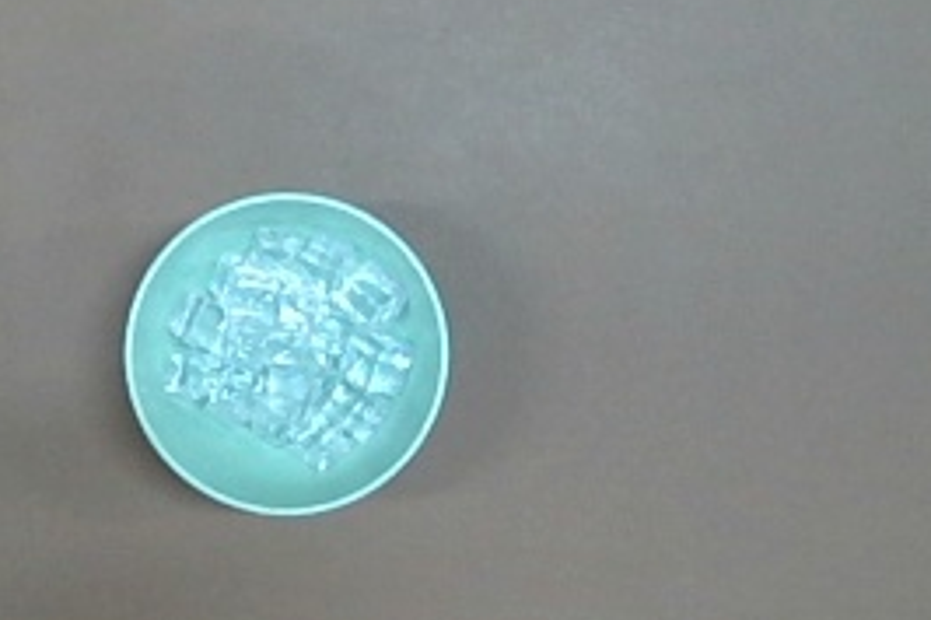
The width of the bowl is 14 centimetres.
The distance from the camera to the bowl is 59 centimetres.
